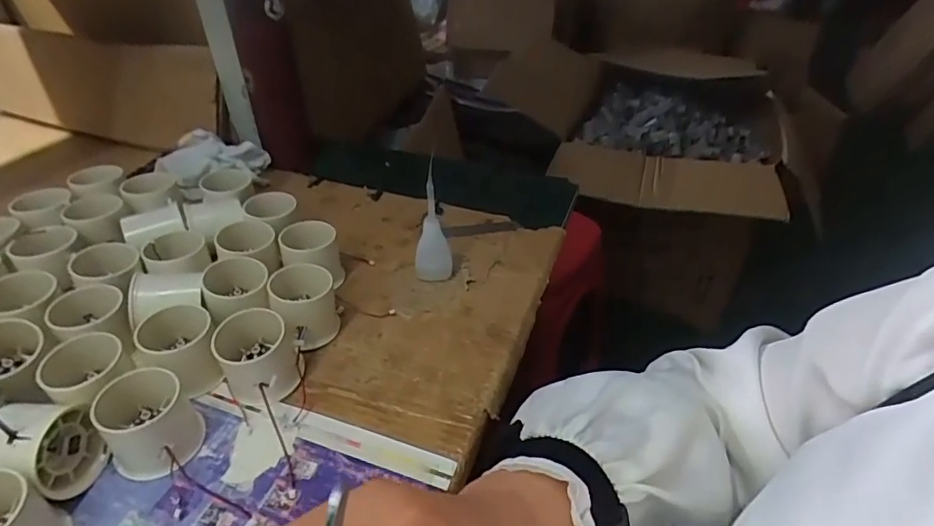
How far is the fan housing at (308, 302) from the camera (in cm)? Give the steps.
Edges: (304, 263), (304, 351)
True size ~ 7.3 cm
Size in the image = 351 - 263 = 88 px
Focal length ~ 530 px
Depth = focal length * true size / size in the image = 530 * 7.3 / 88 = 44.0 cm
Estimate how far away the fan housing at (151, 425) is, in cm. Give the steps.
Edges: (119, 376), (168, 474)
True size ~ 7.4 cm
Size in the image = sqrt((168 - 119)**2 + (474 - 376)**2) = 110 px
Depth = focal length * true size / size in the image = 530 * 7.4 / 110 = 35.7 cm
